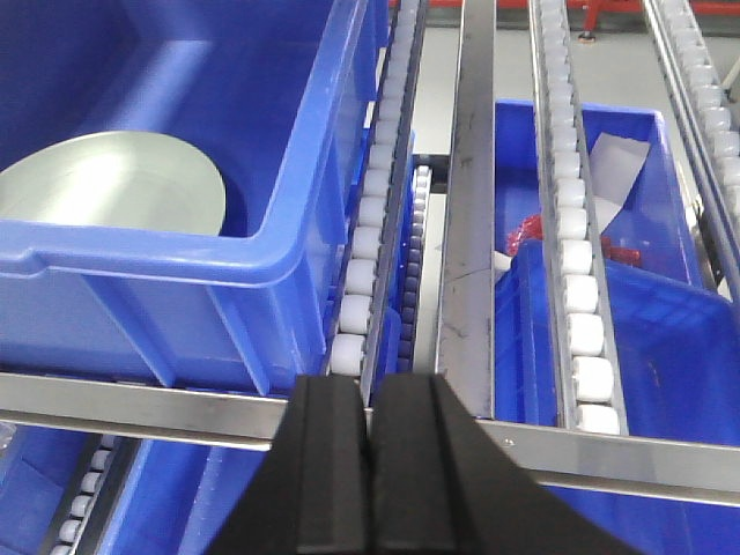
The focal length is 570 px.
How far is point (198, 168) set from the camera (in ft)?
1.625

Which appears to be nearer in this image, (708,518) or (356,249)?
(356,249)

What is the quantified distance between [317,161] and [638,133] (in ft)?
3.407

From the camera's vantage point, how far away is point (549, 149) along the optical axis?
548 mm

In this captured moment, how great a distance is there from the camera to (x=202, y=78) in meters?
0.626

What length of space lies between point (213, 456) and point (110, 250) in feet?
2.351

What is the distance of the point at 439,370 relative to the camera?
0.358 m

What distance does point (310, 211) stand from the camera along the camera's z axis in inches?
10.87

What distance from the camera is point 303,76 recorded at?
61.6 cm

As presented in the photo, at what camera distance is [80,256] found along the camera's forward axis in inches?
10.06

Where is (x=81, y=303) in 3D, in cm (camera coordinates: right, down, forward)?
(-15.2, 2.3, 30.7)

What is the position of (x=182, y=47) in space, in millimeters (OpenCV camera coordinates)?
(-214, -244, 667)

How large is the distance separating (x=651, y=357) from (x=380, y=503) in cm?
90.8

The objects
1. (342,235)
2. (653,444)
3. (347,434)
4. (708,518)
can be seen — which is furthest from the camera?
(708,518)

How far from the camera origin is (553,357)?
404 millimetres

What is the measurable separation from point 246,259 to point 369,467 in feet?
0.565

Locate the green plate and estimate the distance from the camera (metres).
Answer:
[110,186], 0.504 metres

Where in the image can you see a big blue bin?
[152, 272]
